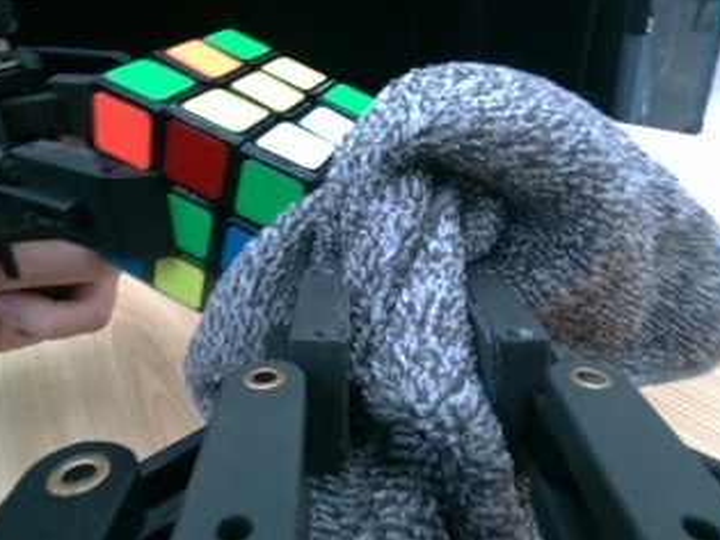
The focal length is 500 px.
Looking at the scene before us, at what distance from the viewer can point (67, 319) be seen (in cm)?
20.9

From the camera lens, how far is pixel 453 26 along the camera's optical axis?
1331mm

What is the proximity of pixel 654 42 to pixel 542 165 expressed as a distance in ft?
5.681

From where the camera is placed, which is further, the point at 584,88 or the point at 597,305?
the point at 584,88

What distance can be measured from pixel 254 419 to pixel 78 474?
0.022 m

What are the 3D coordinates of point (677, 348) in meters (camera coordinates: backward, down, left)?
(-0.108, 0.017, -0.069)

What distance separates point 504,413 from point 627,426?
0.063 feet

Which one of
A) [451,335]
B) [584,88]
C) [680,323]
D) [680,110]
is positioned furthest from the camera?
[680,110]

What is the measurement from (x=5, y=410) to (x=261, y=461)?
0.301 m

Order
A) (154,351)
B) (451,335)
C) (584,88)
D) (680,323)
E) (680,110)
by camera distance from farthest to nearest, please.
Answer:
(680,110) > (584,88) > (154,351) > (680,323) > (451,335)

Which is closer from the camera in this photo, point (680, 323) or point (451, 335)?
point (451, 335)

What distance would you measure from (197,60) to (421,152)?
0.073 metres

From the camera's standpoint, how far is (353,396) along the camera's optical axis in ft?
0.270

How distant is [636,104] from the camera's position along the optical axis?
56.03 inches

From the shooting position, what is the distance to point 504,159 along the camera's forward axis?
85 mm

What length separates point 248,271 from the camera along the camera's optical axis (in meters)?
0.090

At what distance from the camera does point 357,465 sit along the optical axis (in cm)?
8.2

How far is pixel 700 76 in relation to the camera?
161.3 cm

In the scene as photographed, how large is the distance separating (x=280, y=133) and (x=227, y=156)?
14mm

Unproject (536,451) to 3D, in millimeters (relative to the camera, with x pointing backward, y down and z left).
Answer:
(-73, 27, -26)

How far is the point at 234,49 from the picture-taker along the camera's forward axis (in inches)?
5.33

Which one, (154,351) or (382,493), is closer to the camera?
(382,493)

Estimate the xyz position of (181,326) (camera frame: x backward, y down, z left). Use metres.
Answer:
(-0.318, 0.036, 0.114)
